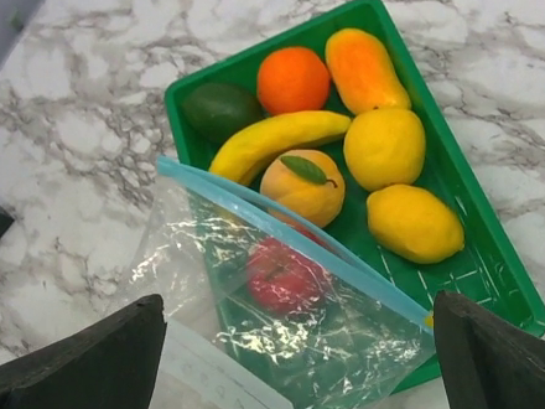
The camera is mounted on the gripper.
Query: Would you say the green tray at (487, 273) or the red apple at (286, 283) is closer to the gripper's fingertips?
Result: the red apple
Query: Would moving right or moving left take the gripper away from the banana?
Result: right
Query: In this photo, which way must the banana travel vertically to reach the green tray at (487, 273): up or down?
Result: down
